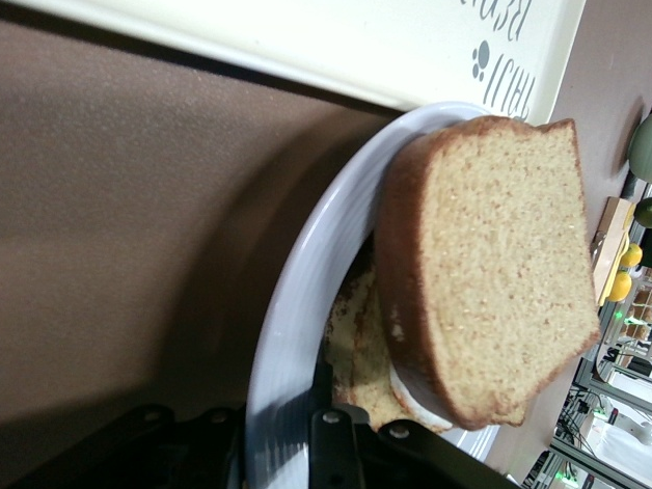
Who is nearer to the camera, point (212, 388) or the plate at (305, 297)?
the plate at (305, 297)
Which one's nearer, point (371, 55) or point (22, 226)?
point (22, 226)
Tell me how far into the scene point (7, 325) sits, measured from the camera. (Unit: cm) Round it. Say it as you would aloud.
nine centimetres
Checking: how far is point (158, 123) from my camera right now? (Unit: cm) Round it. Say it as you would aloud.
ten centimetres
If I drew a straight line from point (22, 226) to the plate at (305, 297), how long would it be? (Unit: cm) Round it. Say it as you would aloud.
seven centimetres
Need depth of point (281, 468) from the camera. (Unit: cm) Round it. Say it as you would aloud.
twelve centimetres
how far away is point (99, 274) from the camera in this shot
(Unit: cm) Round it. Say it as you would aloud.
ten centimetres
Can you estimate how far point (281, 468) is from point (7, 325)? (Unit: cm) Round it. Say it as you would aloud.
eight centimetres
